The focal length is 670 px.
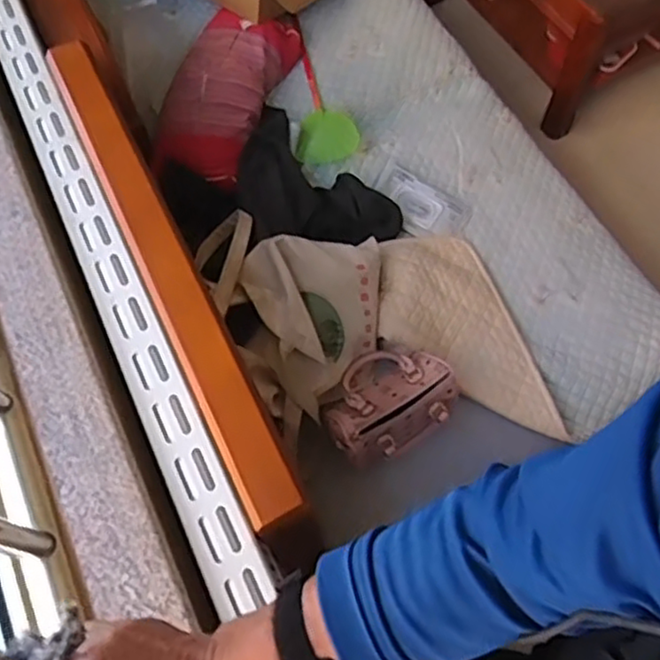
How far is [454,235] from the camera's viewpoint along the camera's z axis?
1.23m

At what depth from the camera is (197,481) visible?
0.76m

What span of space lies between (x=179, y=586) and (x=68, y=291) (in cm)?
35.5

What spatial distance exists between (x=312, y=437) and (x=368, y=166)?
0.56 metres

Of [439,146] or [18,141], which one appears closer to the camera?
[18,141]

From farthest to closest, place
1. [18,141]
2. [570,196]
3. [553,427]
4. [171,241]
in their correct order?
[570,196] → [553,427] → [18,141] → [171,241]

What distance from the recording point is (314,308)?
1.04 m

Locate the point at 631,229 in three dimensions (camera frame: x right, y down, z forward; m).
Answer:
(0.942, -0.317, 2.025)

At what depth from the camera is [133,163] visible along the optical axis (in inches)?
33.81

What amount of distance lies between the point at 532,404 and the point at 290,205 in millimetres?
518

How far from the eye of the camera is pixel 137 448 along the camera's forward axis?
75.3 centimetres

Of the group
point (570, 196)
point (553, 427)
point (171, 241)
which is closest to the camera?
point (171, 241)

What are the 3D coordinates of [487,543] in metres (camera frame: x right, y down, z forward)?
(0.089, 0.117, 0.388)

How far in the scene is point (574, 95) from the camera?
5.531 feet

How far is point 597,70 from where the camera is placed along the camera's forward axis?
161.3cm

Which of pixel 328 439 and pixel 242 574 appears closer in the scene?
pixel 242 574

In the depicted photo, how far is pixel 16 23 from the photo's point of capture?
1.04 meters

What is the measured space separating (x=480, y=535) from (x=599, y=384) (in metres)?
0.82

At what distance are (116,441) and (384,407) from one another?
0.39 metres

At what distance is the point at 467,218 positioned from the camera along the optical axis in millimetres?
1247

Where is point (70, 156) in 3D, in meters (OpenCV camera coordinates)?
(-0.359, -0.244, 0.934)

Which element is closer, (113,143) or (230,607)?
(230,607)

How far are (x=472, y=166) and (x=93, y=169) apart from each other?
0.72 m
